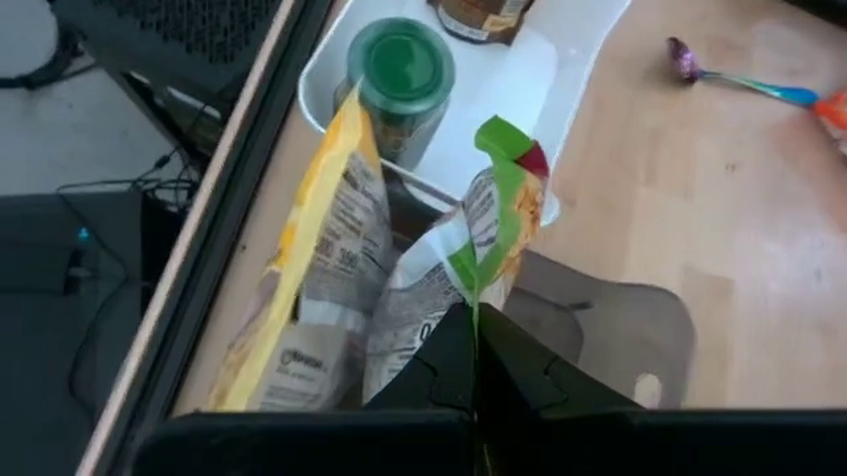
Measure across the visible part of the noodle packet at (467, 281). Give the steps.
Physical size ≈ 3.0 cm
Endpoints: (412, 247), (503, 303)
Size in pixels = sqrt((503 - 412)^2 + (303 - 247)^2) = 107 px
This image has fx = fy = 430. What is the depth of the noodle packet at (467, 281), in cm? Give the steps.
Depth = focal length * physical size / size in pixels = 430 * 3.0 / 107 = 12.1 cm
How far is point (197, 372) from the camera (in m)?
0.229
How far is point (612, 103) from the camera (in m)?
0.331
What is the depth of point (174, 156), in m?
1.013
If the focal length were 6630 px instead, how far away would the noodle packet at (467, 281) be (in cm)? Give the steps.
Depth = focal length * physical size / size in pixels = 6630 * 3.0 / 107 = 185.9 cm
